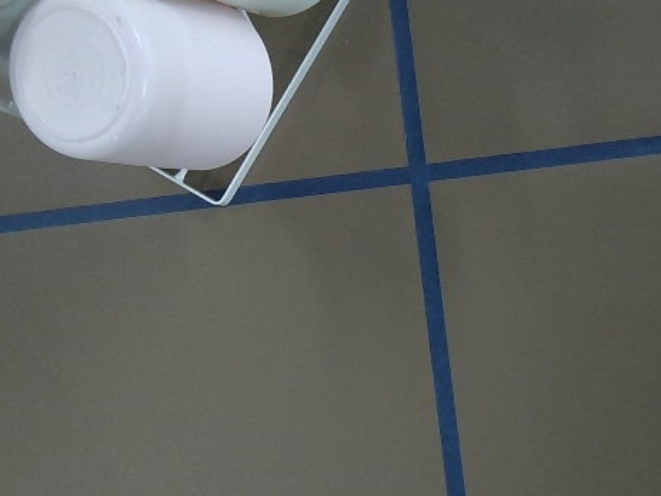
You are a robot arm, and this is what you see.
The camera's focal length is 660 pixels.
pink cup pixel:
(x=140, y=79)
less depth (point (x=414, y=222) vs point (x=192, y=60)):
Point (x=192, y=60)
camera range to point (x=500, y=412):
36.7 cm
